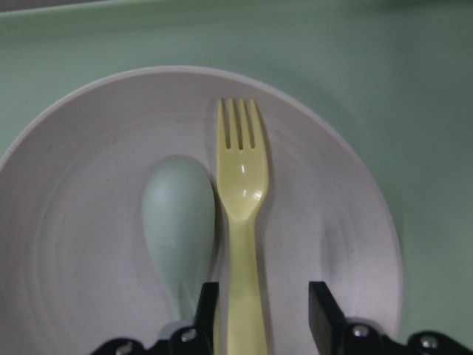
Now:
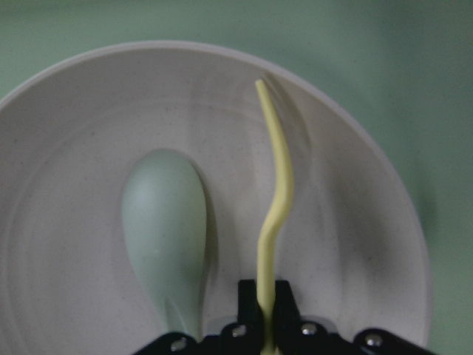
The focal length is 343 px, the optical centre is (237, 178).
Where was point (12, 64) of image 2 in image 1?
[45, 81]
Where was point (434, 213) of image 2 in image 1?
[408, 211]
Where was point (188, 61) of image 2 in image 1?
[200, 82]
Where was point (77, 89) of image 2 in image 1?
[104, 104]
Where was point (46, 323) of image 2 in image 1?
[70, 307]
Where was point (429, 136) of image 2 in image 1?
[403, 146]
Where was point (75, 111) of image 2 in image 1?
[101, 122]
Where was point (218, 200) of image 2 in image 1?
[223, 199]
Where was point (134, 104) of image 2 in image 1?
[152, 117]
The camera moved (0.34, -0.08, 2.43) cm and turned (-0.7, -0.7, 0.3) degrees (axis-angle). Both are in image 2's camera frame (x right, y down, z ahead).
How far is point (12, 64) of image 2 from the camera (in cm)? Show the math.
Match in image 1: (45, 81)
Lens distortion: small
With the camera's turn undone = (45, 81) rotated by (0.7, 0.7, -0.3) degrees = (49, 78)
Parallax in x = 49 - 12 = 37 px
Pixels from centre = 49 - 237 = -188 px
Depth = (focal length * move right - pixels from centre * move ahead) / parallax = (343 * 0.34 - (-188) * 2.43) / 37 = (116.62 - (-456.84)) / 37 = 573.46 / 37 = 15.5 cm
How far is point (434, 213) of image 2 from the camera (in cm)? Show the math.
Match in image 1: (408, 211)
Lens distortion: small
With the camera's turn undone = (408, 211) rotated by (0.7, 0.7, -0.3) degrees = (413, 206)
Parallax in x = 413 - 434 = -21 px
Pixels from centre = 413 - 237 = 176 px
Depth = (focal length * move right - pixels from centre * move ahead) / parallax = (343 * 0.34 - 176 * 2.43) / (-21) = (116.62 - 427.68) / (-21) = -311.06 / (-21) = 14.8 cm
